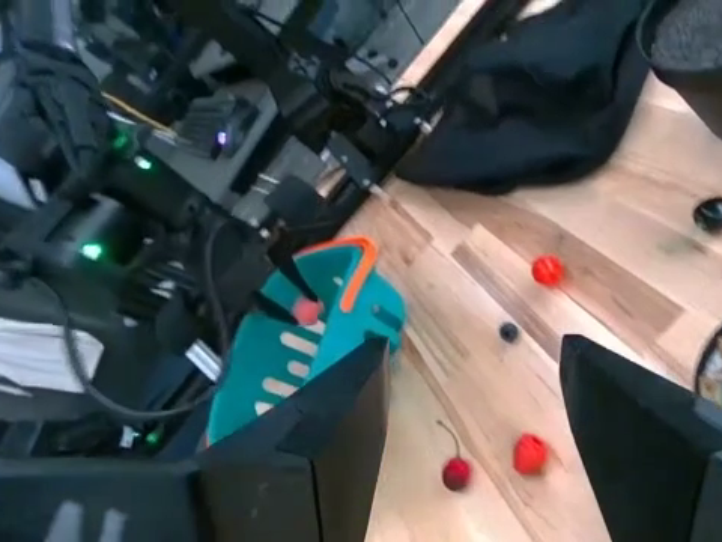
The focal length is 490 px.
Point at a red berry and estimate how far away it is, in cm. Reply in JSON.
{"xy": [531, 452], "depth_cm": 33.3}
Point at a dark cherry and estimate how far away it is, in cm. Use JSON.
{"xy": [715, 213], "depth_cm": 32.6}
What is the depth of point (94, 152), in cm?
32.1
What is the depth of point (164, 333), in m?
0.40
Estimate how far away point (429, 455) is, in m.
0.41
